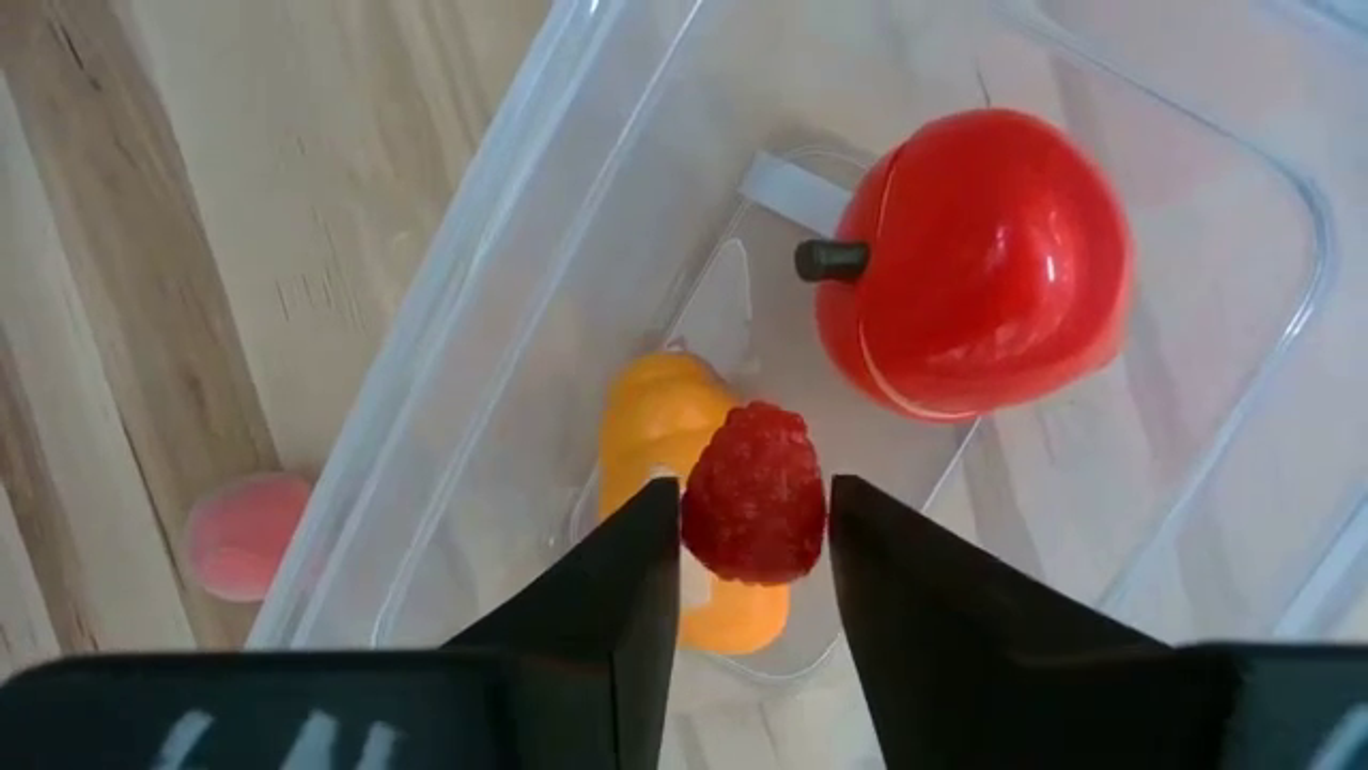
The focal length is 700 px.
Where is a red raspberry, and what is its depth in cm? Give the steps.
Position in the image: (753, 527)
Endpoints: (754, 403), (754, 582)
Apparent size = 582 - 403 = 179 px
Physical size: about 2.7 cm
Depth = focal length * physical size / apparent size = 700 * 2.7 / 179 = 10.6 cm
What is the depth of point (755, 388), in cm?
17.5
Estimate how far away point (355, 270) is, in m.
0.184
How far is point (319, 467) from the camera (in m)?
0.190
